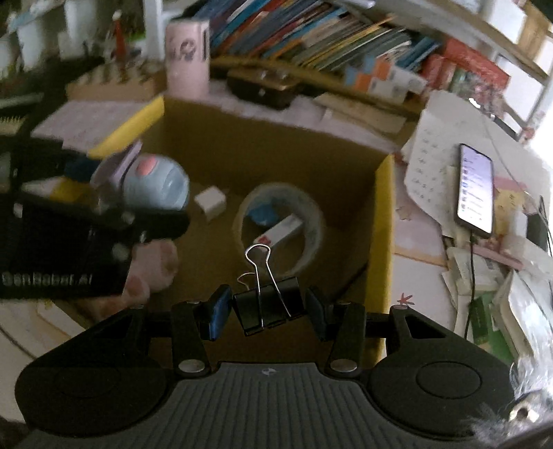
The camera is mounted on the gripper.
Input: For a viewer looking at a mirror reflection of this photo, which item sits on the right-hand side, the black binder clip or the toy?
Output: the toy
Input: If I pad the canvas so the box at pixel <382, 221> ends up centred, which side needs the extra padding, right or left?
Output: right
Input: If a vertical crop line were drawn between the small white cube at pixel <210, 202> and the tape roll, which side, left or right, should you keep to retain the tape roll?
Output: right
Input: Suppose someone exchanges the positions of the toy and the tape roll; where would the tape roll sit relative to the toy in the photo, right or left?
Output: left
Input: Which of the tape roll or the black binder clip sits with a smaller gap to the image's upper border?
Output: the tape roll
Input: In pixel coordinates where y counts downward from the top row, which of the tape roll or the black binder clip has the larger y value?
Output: the black binder clip
